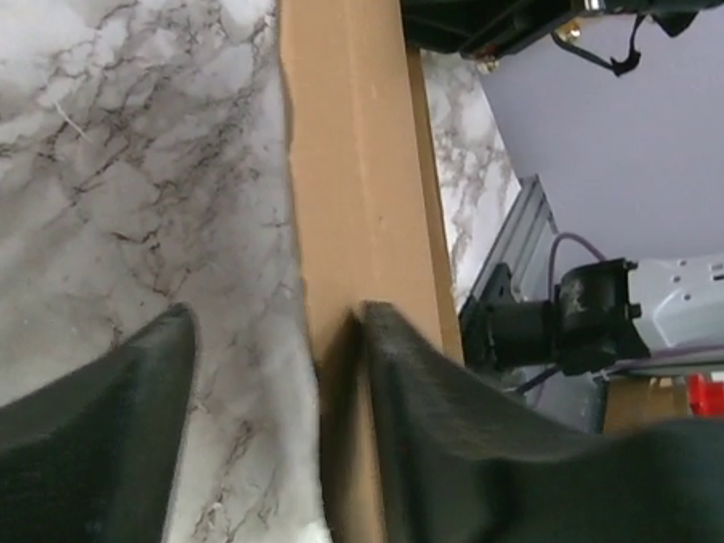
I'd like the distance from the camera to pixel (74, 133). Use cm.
28.5
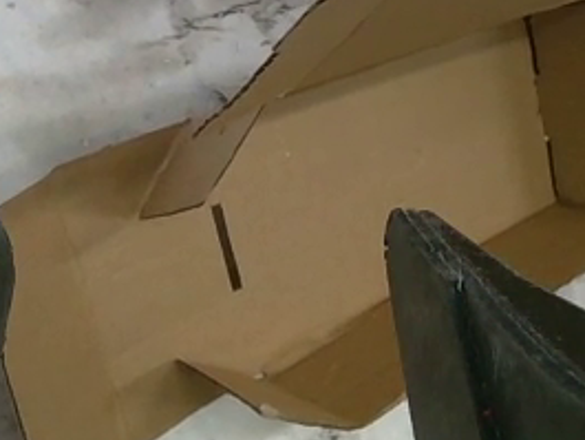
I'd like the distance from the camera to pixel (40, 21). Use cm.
26.4
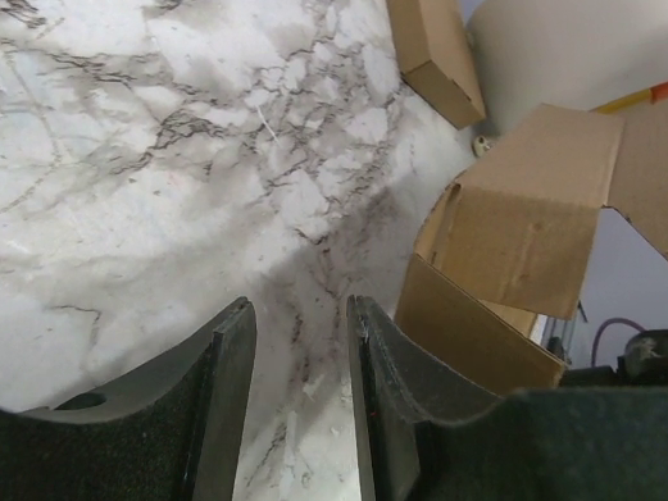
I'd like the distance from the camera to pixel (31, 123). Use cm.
15.6
